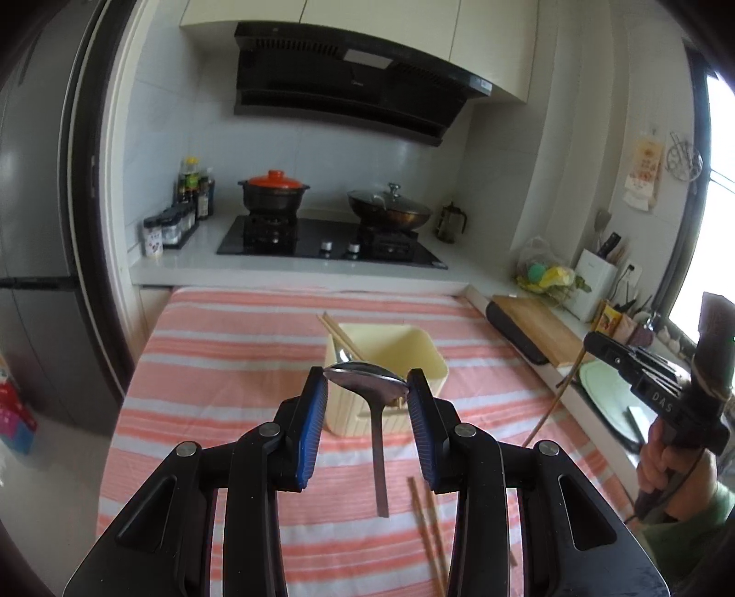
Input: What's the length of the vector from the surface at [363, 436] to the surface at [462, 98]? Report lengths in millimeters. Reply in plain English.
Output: The surface at [363, 436] and the surface at [462, 98] sit about 1213 millimeters from each other.
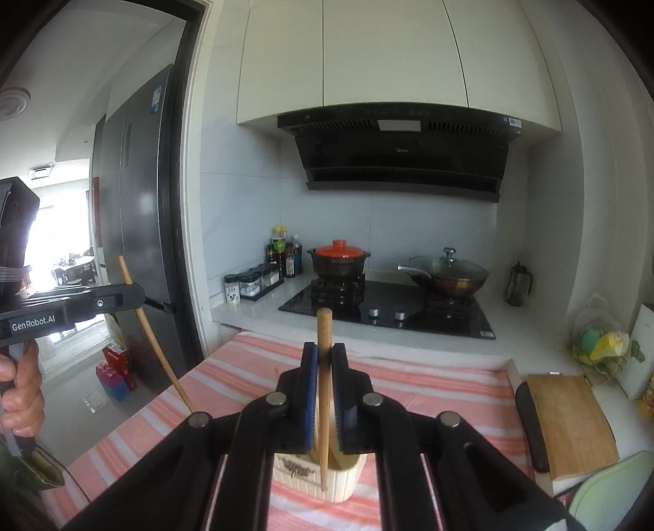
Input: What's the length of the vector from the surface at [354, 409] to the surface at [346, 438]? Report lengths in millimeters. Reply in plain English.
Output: The surface at [354, 409] and the surface at [346, 438] sit about 10 millimeters from each other.
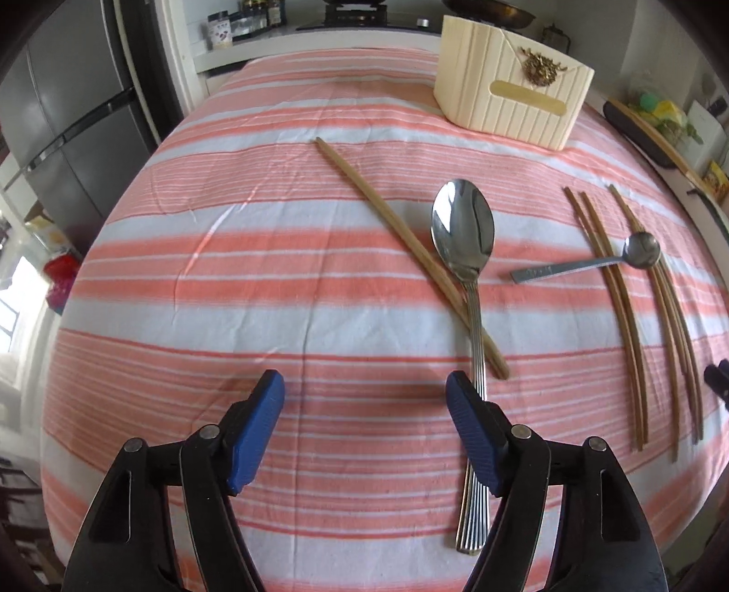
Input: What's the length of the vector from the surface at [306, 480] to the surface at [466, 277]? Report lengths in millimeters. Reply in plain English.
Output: The surface at [306, 480] and the surface at [466, 277] sit about 129 millimeters from each other.
